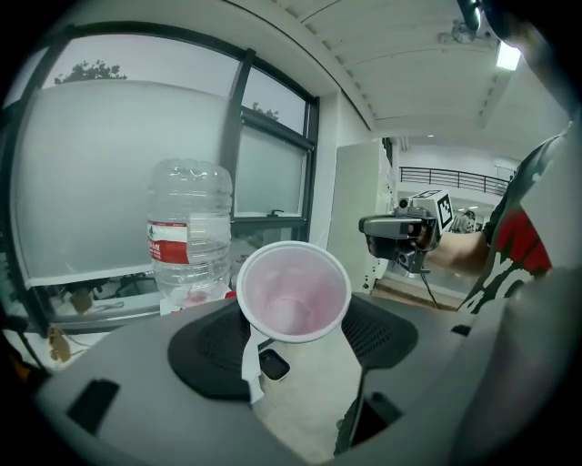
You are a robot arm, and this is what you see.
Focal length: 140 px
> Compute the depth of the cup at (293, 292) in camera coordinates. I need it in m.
0.107 meters or so.
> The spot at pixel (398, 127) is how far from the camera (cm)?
Maybe 152.5 centimeters.
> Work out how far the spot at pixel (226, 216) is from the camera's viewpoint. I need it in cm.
It's roughly 38.6 centimeters from the lens.
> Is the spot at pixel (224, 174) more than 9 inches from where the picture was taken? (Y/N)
Y
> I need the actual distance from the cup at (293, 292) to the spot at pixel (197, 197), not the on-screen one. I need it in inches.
About 12.5 inches apart.
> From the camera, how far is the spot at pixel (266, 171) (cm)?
111.7 centimeters, roughly.
